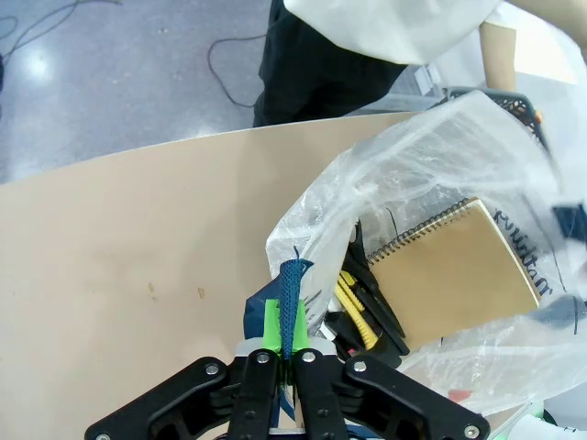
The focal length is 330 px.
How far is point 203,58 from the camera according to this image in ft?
4.474

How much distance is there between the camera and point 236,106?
136.0cm

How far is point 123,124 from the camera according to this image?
1216 millimetres

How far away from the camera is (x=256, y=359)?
101 mm

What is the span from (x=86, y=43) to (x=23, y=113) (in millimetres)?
455

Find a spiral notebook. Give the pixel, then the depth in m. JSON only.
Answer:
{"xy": [454, 269], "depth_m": 0.293}

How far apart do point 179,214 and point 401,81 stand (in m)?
1.648

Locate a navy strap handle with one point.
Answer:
(292, 293)

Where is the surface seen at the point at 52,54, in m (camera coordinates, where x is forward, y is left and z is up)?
(1.172, 1.186, 0.834)

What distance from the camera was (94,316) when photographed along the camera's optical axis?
1.071 ft

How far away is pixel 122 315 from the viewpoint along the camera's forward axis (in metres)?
0.337

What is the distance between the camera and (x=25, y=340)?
0.293 meters

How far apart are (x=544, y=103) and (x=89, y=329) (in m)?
1.741

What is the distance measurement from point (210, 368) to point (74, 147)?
1.415 m

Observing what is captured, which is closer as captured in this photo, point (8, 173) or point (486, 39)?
point (486, 39)

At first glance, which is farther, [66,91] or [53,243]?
[66,91]

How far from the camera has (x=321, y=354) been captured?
4.14 inches

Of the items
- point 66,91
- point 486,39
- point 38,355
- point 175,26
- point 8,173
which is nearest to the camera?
point 38,355

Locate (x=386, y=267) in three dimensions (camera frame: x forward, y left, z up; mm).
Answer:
(363, -104, -49)
